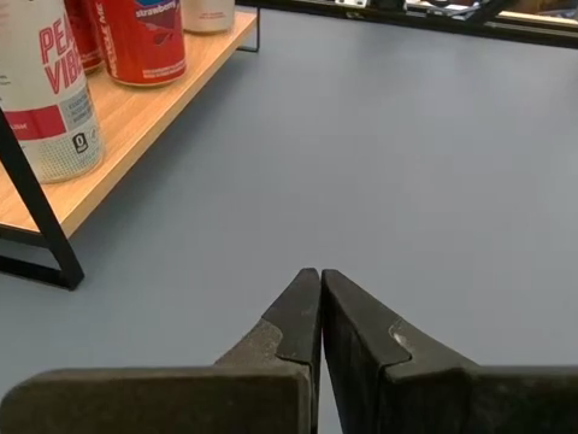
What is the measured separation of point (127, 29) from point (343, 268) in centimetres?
23.4

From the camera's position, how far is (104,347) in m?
0.201

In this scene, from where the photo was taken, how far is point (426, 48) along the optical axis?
1.911 feet

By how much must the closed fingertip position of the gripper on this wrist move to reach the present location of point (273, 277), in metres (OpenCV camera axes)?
(-0.018, 0.018, 0.134)

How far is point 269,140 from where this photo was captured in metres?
0.364

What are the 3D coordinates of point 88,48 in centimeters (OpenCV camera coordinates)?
(-16.5, -13.8, 31.7)

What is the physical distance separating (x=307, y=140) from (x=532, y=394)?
1.131 feet

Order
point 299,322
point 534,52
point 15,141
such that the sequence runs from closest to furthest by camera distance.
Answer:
point 299,322, point 15,141, point 534,52

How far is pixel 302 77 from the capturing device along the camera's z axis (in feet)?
1.556

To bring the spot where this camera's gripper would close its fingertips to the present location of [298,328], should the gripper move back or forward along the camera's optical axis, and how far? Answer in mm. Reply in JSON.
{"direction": "back", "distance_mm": 39}

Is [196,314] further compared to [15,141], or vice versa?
[196,314]

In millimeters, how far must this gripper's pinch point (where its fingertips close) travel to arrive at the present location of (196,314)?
131

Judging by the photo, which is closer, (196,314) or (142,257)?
(196,314)

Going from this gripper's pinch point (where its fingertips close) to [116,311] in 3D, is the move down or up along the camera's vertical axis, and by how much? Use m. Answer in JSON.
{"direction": "down", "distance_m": 0.033}

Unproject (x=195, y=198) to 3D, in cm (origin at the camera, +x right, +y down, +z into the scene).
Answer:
(-7.1, -1.4, 29.6)

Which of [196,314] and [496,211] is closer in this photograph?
[196,314]

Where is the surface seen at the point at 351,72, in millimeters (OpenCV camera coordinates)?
(78, -183, 497)

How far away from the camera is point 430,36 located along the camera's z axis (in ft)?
2.060

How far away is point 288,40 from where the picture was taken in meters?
0.570

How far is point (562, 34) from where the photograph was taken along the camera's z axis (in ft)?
2.056

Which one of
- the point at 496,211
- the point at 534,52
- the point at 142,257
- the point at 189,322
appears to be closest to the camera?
the point at 189,322

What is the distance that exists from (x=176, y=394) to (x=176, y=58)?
33.0cm

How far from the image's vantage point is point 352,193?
12.34 inches

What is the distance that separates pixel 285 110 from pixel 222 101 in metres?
0.069

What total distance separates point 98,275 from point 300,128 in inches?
9.13

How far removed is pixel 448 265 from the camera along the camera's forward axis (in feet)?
0.862

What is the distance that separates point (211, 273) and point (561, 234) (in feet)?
0.857
